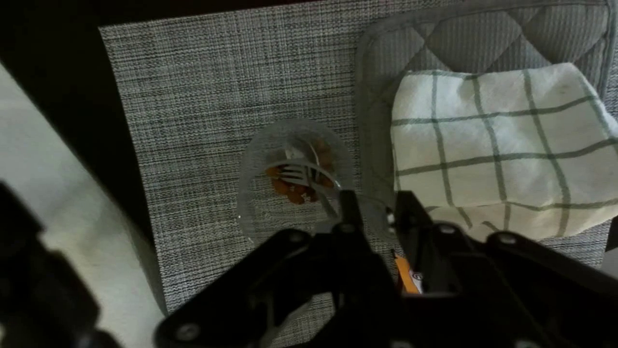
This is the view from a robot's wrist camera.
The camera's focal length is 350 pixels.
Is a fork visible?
yes
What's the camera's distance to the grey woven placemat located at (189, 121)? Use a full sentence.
From the lens, the grey woven placemat located at (189, 121) is about 309 millimeters away.
